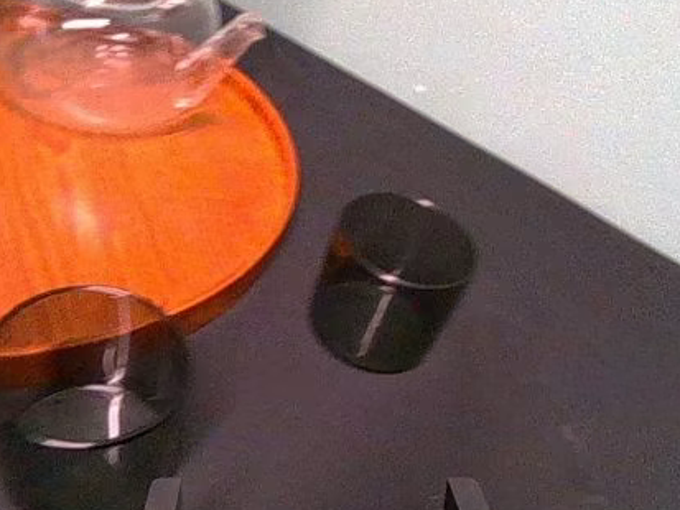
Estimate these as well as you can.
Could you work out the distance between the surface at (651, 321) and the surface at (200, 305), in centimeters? I get 27.0 cm.
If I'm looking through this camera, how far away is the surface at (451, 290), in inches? Roughly 10.8 in from the viewpoint.
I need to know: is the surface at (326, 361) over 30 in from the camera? no
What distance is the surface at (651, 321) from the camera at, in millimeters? It's 394 mm away.
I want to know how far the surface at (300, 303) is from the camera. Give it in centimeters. Estimated at 32.8 cm.
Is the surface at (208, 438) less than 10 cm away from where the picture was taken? no
